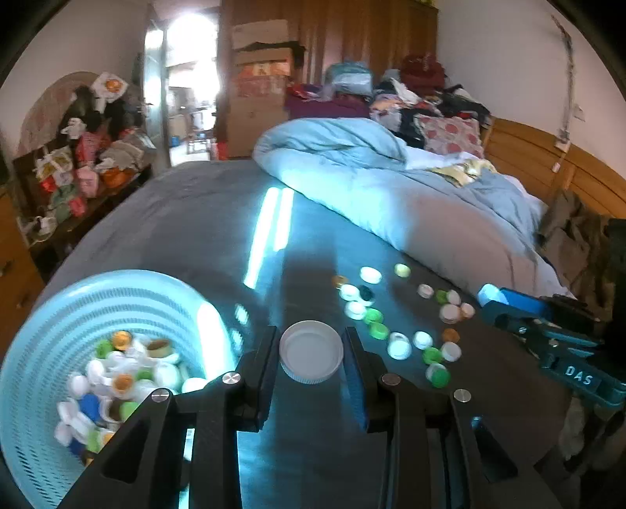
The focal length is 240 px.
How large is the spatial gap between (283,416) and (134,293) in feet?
0.825

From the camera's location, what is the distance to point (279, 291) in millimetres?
421

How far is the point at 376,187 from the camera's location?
646mm

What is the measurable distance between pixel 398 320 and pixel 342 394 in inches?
6.98

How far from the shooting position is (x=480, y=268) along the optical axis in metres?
0.415

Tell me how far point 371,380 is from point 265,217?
2.007 feet

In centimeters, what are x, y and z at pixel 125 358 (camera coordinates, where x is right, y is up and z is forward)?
(-24.9, -12.0, 24.0)

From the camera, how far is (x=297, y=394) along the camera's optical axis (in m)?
0.273

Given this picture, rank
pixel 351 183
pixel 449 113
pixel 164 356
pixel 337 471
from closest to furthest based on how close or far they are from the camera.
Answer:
pixel 337 471 < pixel 164 356 < pixel 351 183 < pixel 449 113

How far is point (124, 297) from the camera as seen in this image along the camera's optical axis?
0.261 metres

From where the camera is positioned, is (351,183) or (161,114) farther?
(161,114)

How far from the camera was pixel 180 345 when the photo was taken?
27.0 cm

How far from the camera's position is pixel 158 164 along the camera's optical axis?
1948 millimetres

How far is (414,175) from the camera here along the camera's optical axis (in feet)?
2.935

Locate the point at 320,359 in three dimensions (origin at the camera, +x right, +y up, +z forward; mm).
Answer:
(5, -41, 105)

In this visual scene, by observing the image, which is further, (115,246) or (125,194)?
(125,194)

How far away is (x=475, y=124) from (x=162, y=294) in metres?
1.779

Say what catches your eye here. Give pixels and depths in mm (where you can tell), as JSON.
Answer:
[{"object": "half-filled basket", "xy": [58, 313]}, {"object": "white cap", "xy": [311, 349], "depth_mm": 109}]
